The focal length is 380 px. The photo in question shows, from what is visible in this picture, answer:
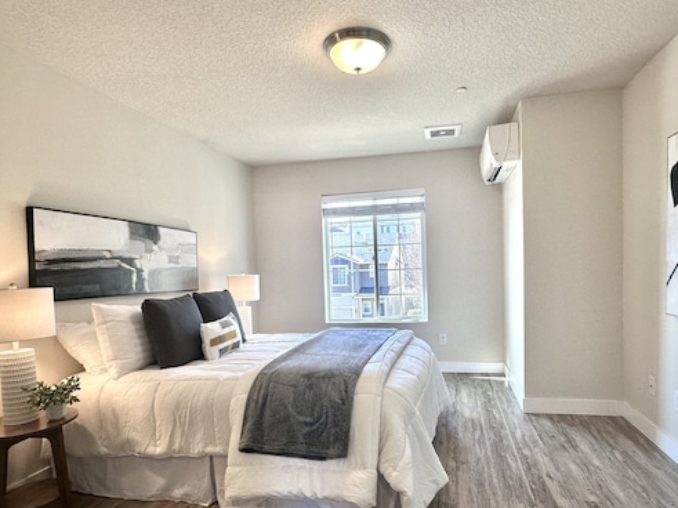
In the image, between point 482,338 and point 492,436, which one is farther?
point 482,338

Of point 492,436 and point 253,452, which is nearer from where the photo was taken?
point 253,452

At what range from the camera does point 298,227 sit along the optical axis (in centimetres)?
485

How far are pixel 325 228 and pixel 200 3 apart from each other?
2990 mm

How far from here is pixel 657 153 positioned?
2405mm

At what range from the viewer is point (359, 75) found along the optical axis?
266cm

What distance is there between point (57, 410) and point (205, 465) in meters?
0.78

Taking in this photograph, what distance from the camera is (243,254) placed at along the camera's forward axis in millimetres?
4683

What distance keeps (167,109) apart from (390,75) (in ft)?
5.90

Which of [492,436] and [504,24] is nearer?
[504,24]

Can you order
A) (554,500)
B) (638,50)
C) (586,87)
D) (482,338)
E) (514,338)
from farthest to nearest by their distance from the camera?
(482,338) → (514,338) → (586,87) → (638,50) → (554,500)

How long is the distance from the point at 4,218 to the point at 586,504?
346 centimetres

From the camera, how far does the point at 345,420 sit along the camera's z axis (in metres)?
1.79

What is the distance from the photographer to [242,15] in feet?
6.79

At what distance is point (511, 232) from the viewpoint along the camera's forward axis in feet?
11.8

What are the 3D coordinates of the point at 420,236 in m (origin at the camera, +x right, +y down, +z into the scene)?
(0.97, -0.19, 4.44)

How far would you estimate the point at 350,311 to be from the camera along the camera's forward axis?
15.4 ft

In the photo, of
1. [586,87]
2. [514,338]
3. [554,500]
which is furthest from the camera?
[514,338]

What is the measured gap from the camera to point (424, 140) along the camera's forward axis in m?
4.02

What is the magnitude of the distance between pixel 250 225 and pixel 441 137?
250 centimetres

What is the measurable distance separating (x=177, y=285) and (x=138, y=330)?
1016 mm

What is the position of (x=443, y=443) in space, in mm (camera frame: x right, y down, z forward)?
(741, 1337, 2563)

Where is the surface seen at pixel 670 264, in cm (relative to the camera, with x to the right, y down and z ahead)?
(206, 7, 221)
